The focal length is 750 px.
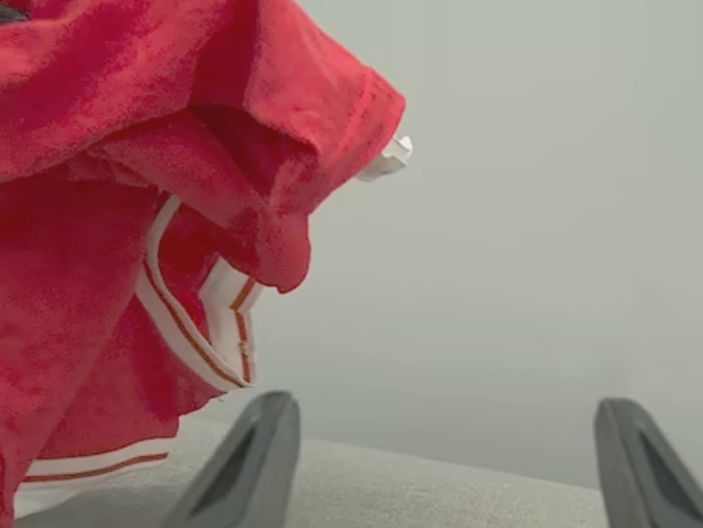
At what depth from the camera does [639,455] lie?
0.088m

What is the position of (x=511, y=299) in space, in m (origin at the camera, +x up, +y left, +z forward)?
(-0.030, -0.131, 0.603)

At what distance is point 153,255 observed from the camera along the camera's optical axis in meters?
0.260

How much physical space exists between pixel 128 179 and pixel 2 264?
1.99 inches

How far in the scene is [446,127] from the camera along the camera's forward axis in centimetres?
59.1

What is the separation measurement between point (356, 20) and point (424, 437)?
1.193 feet

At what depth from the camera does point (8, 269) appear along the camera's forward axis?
9.89 inches

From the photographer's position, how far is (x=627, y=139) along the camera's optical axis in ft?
1.720

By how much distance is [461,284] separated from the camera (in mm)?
623

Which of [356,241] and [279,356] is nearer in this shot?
[356,241]

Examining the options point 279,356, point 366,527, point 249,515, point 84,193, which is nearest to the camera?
point 249,515

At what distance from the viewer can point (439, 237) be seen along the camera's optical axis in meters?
0.621

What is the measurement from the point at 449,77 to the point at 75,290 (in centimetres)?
39.2

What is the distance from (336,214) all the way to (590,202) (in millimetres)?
221

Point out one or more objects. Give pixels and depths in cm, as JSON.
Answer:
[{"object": "garment", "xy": [86, 212], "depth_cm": 25.3}]

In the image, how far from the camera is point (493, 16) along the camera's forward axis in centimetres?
55.0

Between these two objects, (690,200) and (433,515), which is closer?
(433,515)

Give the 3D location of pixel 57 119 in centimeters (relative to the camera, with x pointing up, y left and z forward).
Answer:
(3.7, 7.7, 21.0)
